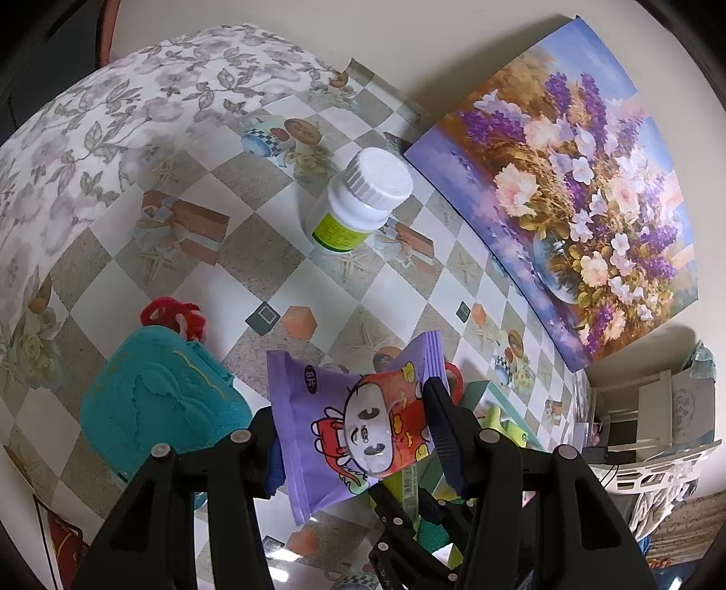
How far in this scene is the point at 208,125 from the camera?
0.225 meters

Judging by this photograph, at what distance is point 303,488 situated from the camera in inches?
3.12

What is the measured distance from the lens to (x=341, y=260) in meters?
0.270

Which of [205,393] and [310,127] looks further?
[310,127]

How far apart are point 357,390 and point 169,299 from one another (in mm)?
148

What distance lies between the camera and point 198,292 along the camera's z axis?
0.639 feet

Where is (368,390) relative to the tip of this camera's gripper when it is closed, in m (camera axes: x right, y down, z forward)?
(0.003, -0.006, -0.032)

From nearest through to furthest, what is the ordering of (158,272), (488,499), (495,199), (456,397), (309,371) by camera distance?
(488,499)
(309,371)
(158,272)
(456,397)
(495,199)

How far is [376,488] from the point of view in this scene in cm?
19.5

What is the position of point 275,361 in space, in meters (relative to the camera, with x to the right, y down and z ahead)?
(-0.029, 0.017, 0.091)

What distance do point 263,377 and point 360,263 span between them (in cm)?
14.8

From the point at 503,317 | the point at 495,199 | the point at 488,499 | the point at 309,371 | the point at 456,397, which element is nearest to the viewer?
the point at 488,499

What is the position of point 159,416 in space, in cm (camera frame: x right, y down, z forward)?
(-9.2, 4.7, 9.5)

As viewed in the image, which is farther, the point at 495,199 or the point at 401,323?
the point at 495,199

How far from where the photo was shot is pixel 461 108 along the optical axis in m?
0.288

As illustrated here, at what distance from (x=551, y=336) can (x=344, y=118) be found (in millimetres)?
546

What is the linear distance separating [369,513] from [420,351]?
20.0 centimetres

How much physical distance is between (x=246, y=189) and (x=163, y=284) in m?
0.120

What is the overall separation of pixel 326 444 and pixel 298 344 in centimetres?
15.0

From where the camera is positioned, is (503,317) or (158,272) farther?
(503,317)

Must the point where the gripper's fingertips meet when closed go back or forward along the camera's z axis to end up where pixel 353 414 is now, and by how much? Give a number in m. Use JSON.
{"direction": "back", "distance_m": 0.038}

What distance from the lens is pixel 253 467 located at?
0.069m

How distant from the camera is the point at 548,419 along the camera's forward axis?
414 millimetres

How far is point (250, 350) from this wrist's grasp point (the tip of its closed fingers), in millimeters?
117

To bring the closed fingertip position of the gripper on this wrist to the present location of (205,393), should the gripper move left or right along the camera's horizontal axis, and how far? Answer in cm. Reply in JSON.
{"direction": "left", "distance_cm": 7.2}

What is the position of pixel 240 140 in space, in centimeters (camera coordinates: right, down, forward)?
(-13.3, -18.8, 24.2)

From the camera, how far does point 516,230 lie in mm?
374
